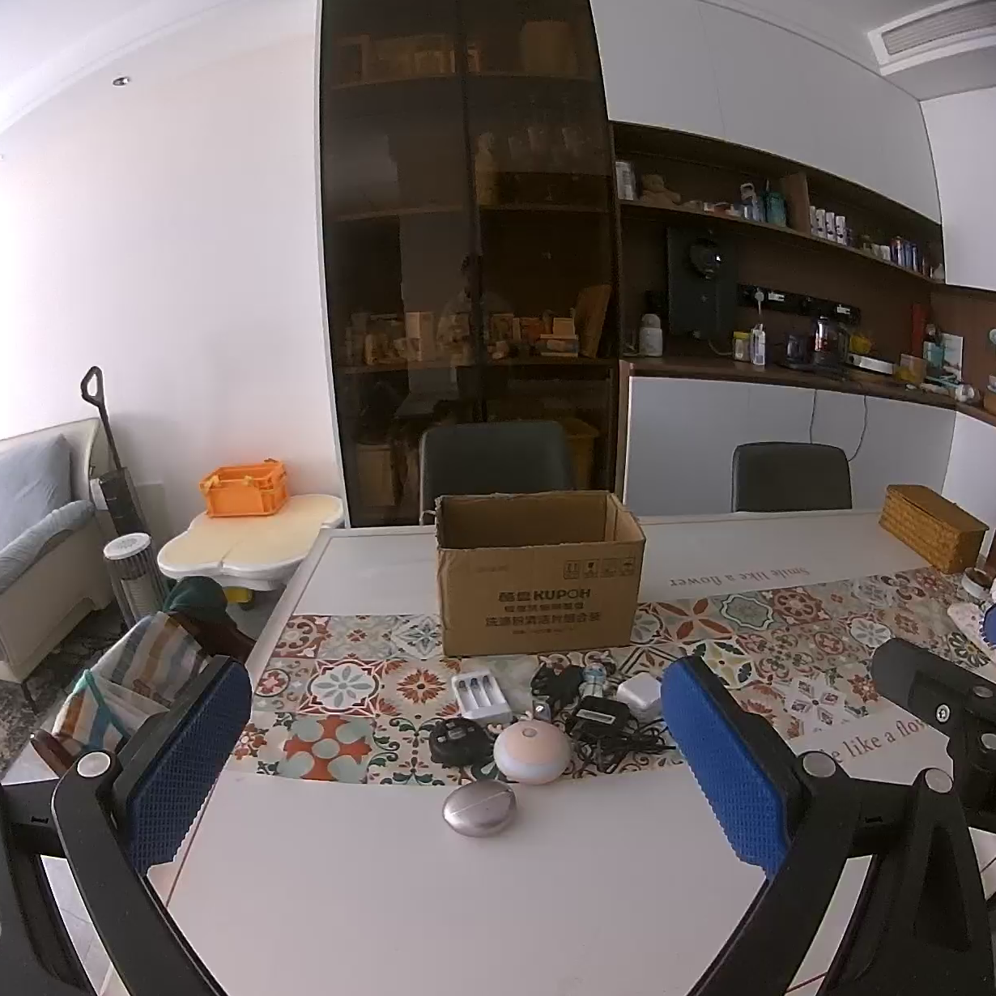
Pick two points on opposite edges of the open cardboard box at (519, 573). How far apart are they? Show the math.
True size ≈ 22.6 cm
Opposite edges: (436, 577), (641, 569)
Apparent size = √((641 - 436)² + (577 - 569)²) = 205 px
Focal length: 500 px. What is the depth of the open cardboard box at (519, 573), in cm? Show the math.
Distance from the camera = focal length · true size / apparent size = 500 · 22.6 / 205 = 55.1 cm
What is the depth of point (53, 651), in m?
1.573
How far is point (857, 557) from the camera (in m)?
0.715
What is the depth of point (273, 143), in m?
1.376
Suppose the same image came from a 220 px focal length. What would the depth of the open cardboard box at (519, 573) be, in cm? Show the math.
Distance from the camera = focal length · true size / apparent size = 220 · 22.6 / 205 = 24.3 cm
